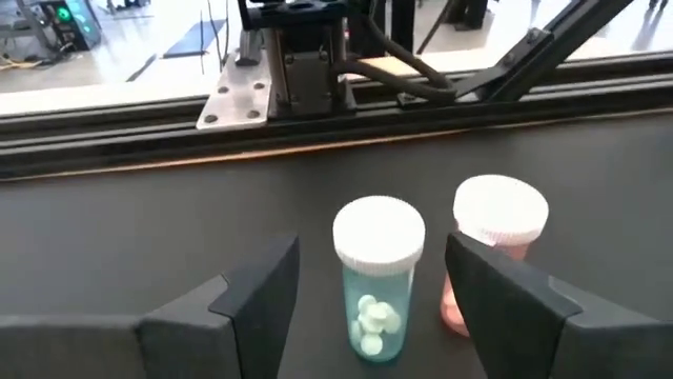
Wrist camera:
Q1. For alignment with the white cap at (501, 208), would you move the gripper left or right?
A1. right

